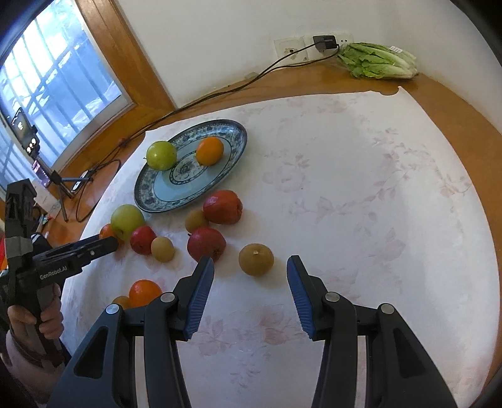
Relative to the camera, the red apple near (141, 237) sits at a depth of 17 centimetres.
The dull brown round fruit near (255, 257) lies at a distance from the red apple near (141, 237) of about 12 centimetres.
Of the white floral cloth and the dull brown round fruit near (255, 257), the one in front from the camera's view is the dull brown round fruit.
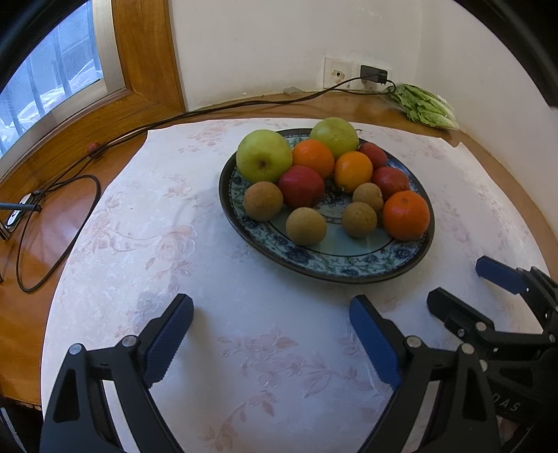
Relative to the camera, the oval orange fruit near (353, 170) sits at a depth of 15 centimetres.
The oval orange fruit near (353, 170) lies at a distance from the wall socket near (338, 71) of about 45 centimetres.
Of the brown fruit near (262, 202) and the wall socket near (338, 71), the one in front from the camera's view is the brown fruit.
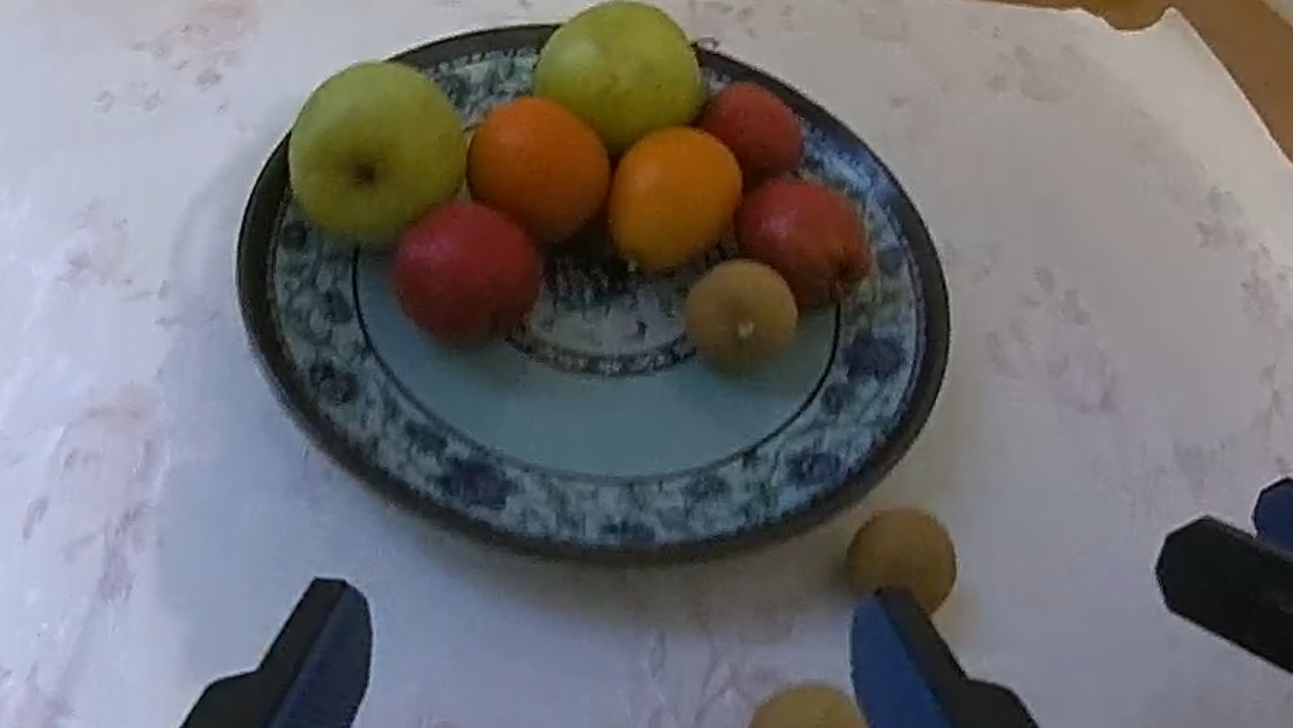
Relative to the camera, the red fruit near (465, 268) sits at a depth of 18 centimetres.
The patterned plate near (582, 434) lies at a distance from the red apple near (748, 115) of about 10 centimetres.
Of the red apple near (748, 115) and the patterned plate, the one in front from the camera's view is the patterned plate.
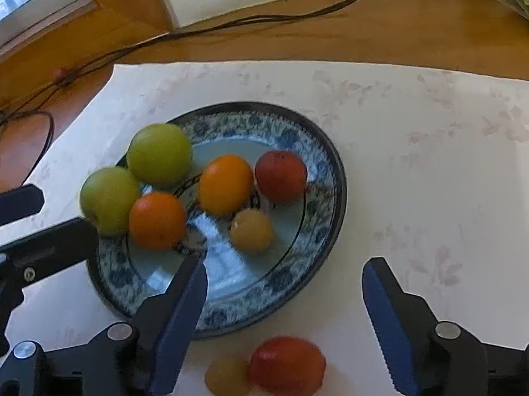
Relative to the camera, the red fruit near (280, 173) sits at a depth of 19 centimetres.
The red fruit near (280, 173) lies at a distance from the dull brown round fruit near (228, 373) of about 11 centimetres.
